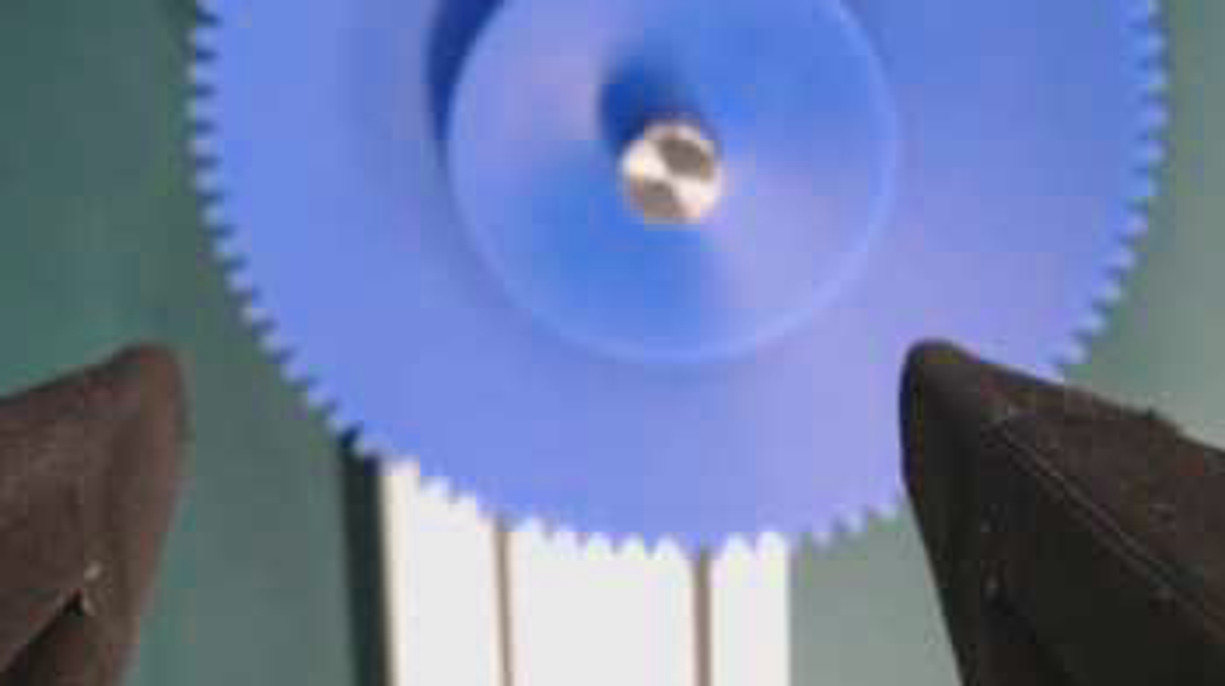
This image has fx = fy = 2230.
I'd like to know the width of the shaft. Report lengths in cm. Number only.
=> 1.3
